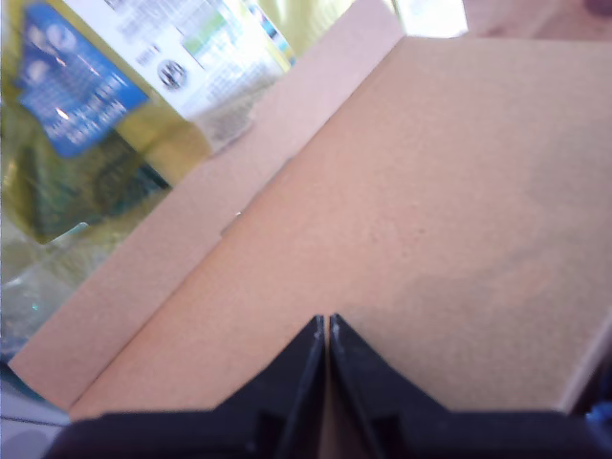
Range to point x=318, y=122?
[a] 11.6 centimeters
[b] 31.9 centimeters
[c] 53.0 centimeters
[d] 19.3 centimeters
d
How far back is point x=145, y=233 relative to point x=342, y=391, as seen by the camera?
[a] 7.4 centimeters
[b] 15.3 centimeters
a
What's the distance from my viewpoint to point x=83, y=315?
[a] 4.0 centimeters
[b] 2.0 centimeters
[c] 16.7 centimeters
[d] 8.2 centimeters
c
Is the distance from the camera to point x=312, y=408 smaller than the distance from the camera to point x=597, y=32?
[a] Yes
[b] No
a
What depth does the camera see point x=493, y=369 at?
[a] 10.5 centimeters
[b] 20.5 centimeters
a
Work out how far point x=312, y=408 is from point x=342, y=391.
0.8 centimeters
